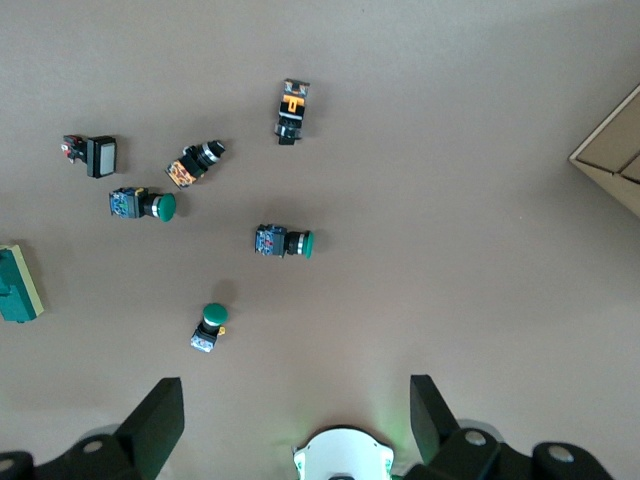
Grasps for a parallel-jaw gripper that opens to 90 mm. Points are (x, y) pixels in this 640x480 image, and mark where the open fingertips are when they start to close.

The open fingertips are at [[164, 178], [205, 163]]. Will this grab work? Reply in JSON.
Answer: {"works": false, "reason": "finger_hits_object"}

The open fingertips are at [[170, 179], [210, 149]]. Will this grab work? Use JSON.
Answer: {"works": false, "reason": "finger_hits_object"}

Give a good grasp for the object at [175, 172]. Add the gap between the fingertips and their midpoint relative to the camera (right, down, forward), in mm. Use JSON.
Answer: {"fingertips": [[181, 142], [214, 176]], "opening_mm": 59, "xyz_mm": [-162, -107, 503]}

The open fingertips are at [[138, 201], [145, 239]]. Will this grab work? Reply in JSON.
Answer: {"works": false, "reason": "finger_hits_object"}

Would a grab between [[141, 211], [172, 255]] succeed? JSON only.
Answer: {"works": false, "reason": "finger_hits_object"}

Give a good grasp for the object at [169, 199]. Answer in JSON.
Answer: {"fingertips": [[143, 180], [147, 220]]}

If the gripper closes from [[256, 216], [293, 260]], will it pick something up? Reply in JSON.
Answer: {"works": true}

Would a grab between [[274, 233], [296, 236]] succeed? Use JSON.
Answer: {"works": false, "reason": "too_narrow"}

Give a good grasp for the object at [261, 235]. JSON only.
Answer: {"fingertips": [[253, 234], [316, 246]]}

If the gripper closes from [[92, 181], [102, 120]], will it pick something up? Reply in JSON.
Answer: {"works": true}

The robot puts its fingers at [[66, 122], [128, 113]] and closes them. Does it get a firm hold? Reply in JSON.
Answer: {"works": false, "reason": "misses"}

